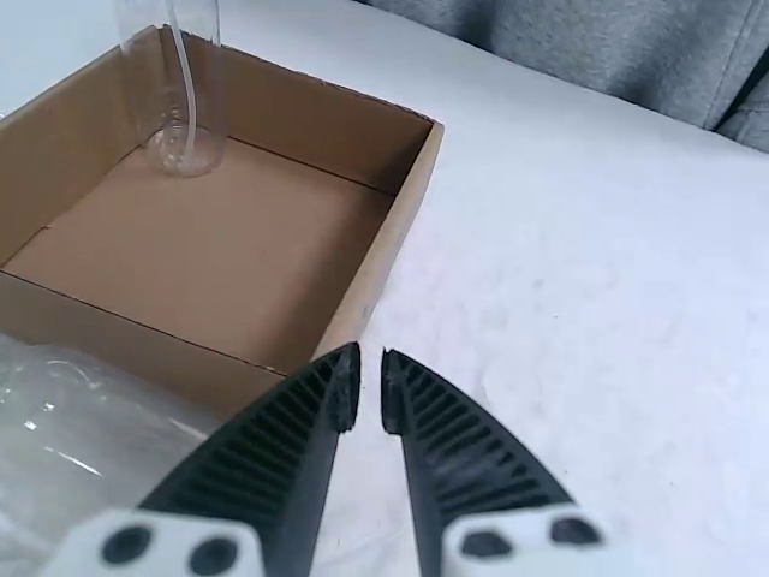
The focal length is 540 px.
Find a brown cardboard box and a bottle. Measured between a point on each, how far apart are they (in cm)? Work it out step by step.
Brown cardboard box: pixel (209, 283), depth ≈ 24.2 cm
Bottle: pixel (170, 36), depth ≈ 23.5 cm
Gap in the image plane ≈ 10.7 cm
Depth gap = 24.2 − 23.5 = 0.7 cm
Distance = √(gap in the image plane² + depth gap²) = √(10.7² + 0.7²) = 10.7 cm
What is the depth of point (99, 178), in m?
0.27
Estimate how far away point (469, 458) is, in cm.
9.6
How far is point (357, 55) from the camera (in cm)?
40.5
